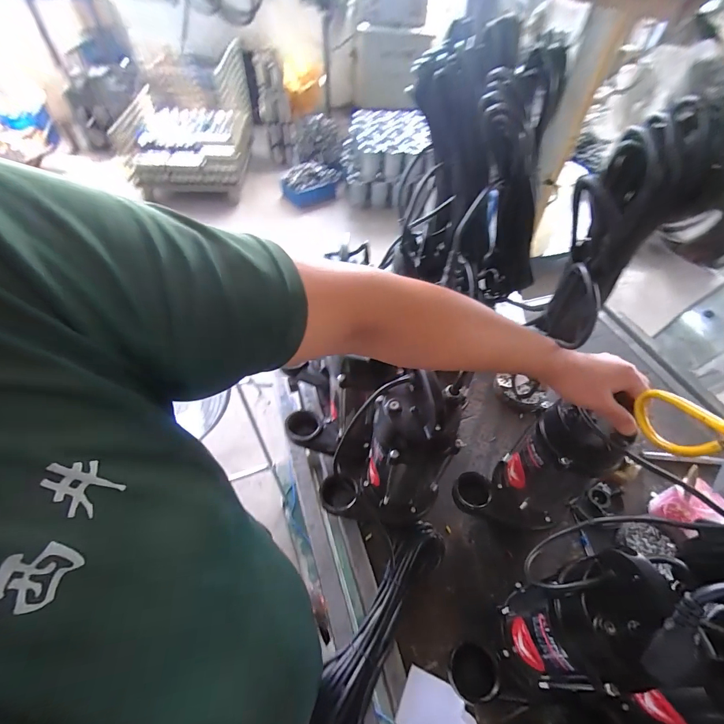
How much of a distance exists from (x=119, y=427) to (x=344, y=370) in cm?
38.3

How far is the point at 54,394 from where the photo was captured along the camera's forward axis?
184mm

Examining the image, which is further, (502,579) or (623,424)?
(502,579)

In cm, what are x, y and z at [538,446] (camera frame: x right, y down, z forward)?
(29.6, 14.2, 58.5)

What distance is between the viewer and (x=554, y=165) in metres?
0.78

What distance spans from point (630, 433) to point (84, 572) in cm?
52.9

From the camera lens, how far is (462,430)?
34.35 inches

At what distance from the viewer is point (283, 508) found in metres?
1.47

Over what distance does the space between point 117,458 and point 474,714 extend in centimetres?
65.9

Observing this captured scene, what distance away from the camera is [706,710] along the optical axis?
374 mm

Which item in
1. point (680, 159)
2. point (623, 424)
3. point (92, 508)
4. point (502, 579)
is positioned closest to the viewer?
point (92, 508)

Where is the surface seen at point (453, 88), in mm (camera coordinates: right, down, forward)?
(126, -366, 511)

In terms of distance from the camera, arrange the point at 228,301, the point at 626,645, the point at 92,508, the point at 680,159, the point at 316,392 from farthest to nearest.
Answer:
the point at 316,392 → the point at 626,645 → the point at 680,159 → the point at 228,301 → the point at 92,508

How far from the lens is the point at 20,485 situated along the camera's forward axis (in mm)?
174

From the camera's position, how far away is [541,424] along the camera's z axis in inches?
21.62

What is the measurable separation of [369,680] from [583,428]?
1.565 ft

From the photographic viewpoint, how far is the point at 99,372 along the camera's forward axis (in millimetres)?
201

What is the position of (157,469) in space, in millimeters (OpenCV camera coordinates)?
(-130, 70, 240)

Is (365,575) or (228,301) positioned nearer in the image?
(228,301)

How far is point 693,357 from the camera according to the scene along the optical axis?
1115 mm

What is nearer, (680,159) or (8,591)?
(8,591)

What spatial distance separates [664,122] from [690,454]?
11.23 inches

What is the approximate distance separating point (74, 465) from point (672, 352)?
152.8cm
